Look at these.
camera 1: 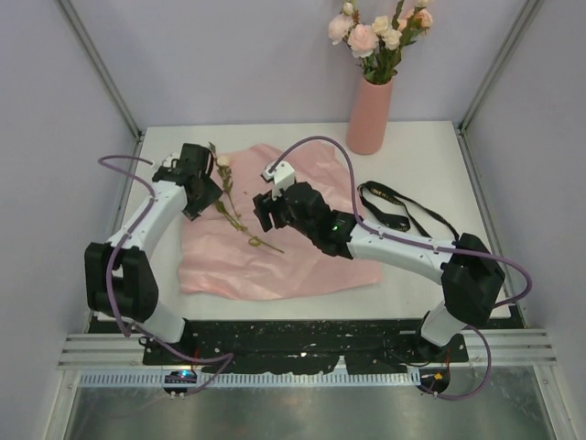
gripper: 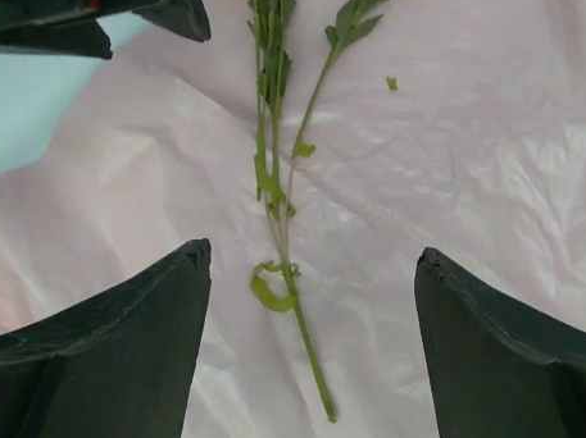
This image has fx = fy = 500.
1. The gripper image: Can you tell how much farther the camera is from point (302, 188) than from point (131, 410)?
0.269 metres
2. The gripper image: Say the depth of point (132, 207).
0.365 metres
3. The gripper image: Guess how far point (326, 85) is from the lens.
0.386 metres
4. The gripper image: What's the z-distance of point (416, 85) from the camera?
0.378 metres
